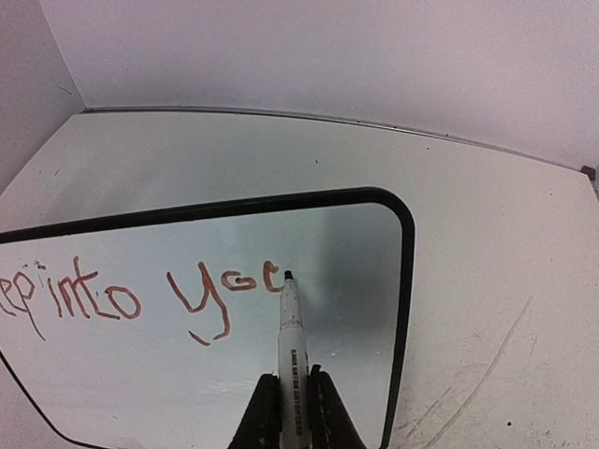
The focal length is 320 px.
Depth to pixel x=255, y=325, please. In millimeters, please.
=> 150 mm
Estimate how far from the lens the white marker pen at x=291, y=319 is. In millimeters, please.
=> 113 mm
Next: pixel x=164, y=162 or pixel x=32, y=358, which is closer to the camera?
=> pixel x=32, y=358
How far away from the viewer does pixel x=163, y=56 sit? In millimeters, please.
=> 523 mm
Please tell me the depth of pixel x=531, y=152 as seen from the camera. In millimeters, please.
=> 441 mm
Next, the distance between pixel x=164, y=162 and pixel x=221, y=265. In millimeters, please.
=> 396 mm
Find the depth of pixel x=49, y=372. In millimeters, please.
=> 171 mm
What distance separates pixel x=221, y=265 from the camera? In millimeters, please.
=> 138 mm
